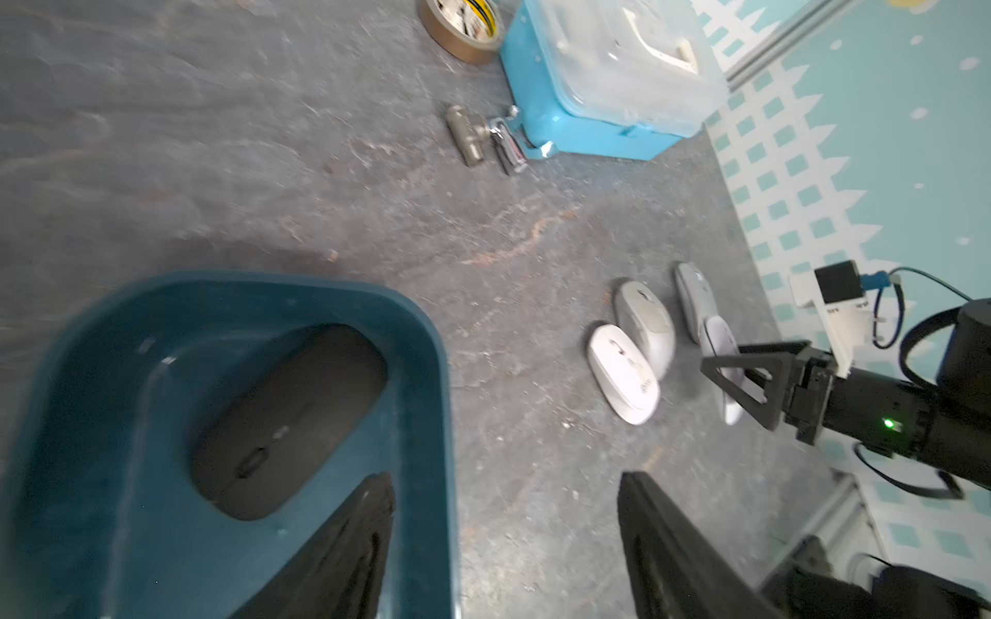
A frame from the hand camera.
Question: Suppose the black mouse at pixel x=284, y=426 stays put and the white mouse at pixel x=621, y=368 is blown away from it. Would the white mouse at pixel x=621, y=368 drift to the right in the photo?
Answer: yes

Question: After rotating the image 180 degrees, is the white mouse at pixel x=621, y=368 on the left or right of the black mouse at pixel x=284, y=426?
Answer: left

